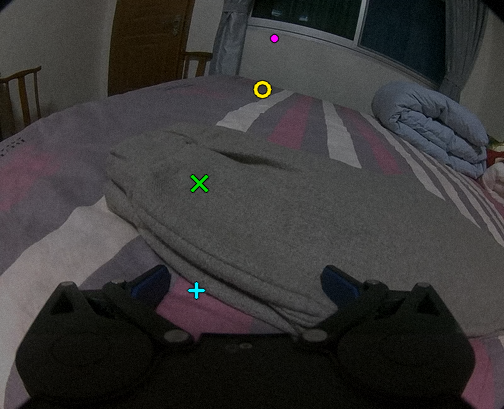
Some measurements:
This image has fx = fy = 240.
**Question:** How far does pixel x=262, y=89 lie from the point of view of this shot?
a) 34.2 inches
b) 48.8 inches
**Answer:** a

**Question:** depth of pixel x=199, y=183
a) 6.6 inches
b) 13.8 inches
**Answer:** a

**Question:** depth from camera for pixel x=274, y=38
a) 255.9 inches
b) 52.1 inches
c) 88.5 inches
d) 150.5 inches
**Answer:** b

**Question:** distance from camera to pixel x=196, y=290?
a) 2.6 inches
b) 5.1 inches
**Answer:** b

